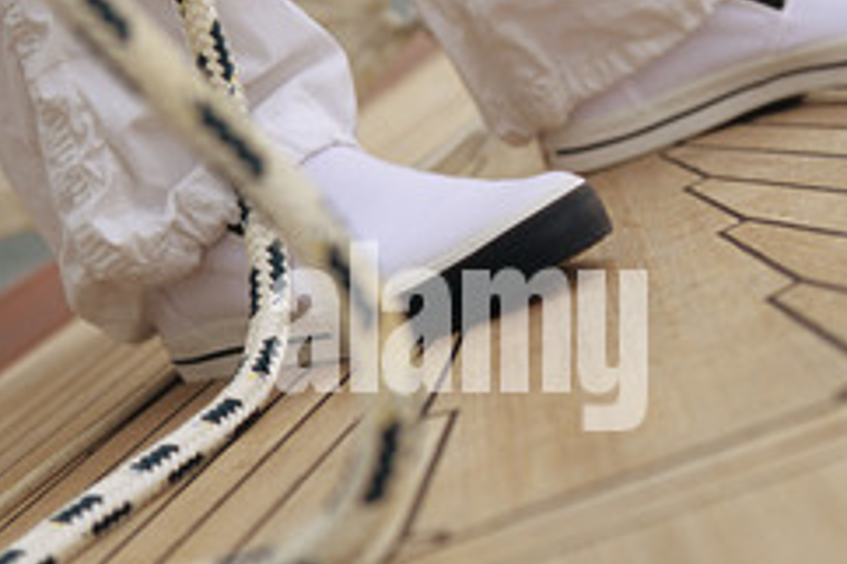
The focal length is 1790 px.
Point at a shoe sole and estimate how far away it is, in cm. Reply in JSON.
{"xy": [446, 282], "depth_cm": 98.4}
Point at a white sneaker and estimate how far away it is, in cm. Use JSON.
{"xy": [404, 246], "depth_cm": 98.6}
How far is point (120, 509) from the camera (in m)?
0.880
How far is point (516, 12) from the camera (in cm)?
123.8
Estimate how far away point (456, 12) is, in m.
1.262
